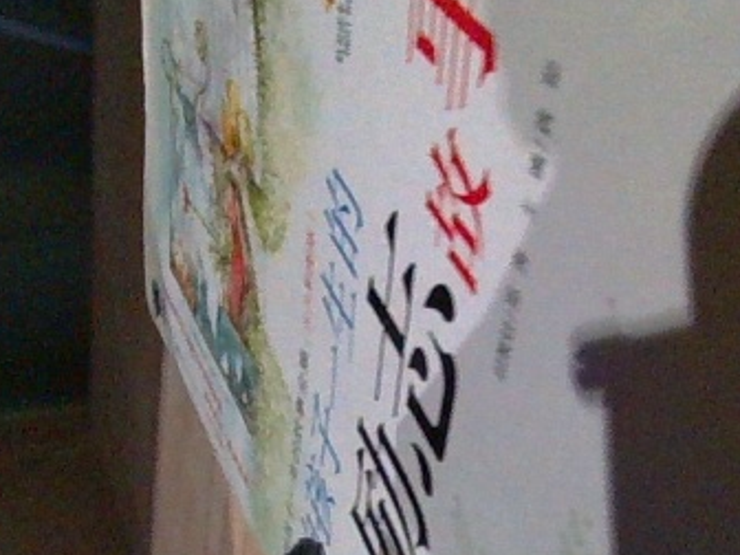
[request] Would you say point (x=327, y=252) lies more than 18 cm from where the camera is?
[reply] Nope.
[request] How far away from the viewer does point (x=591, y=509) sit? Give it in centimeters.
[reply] Around 7.6 cm.
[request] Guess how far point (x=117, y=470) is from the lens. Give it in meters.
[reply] Around 0.356 m.
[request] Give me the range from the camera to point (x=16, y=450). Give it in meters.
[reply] Around 0.416 m.
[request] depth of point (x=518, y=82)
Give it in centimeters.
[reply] Around 8.2 cm.
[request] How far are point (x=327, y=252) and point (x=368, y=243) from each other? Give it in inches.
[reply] Around 0.7 in.
